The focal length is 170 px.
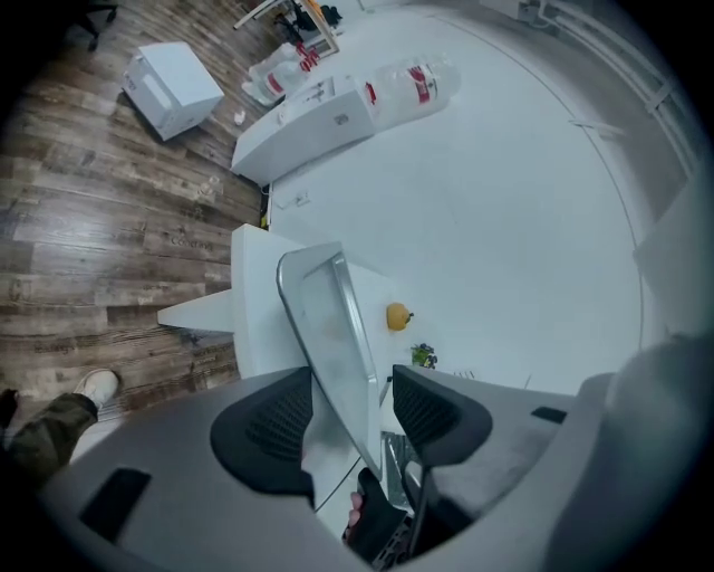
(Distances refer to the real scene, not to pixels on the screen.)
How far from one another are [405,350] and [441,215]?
0.553 metres

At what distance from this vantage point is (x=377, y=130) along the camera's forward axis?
2.242 feet

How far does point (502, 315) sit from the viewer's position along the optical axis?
1.666 ft

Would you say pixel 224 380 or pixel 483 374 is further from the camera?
pixel 224 380

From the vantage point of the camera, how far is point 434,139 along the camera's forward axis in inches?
23.85

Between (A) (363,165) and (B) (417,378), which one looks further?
(A) (363,165)

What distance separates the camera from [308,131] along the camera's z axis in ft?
2.112

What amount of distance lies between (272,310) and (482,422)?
161mm

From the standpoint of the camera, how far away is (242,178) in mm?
849

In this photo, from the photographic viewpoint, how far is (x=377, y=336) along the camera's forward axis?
1.420ft

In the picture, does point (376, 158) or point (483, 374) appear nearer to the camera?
point (483, 374)

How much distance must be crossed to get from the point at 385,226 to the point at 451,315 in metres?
0.449

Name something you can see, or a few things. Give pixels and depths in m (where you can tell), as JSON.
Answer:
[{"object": "tray", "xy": [329, 334]}, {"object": "yellow roll", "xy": [398, 317], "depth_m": 0.546}]

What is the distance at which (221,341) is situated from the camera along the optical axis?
2.196 feet

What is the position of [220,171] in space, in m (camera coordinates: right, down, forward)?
(-0.772, -0.656, 0.699)

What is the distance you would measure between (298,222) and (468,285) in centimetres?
86.9

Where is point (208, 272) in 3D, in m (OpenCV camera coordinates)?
(-0.707, -0.067, 0.658)

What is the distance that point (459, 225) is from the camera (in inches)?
22.77
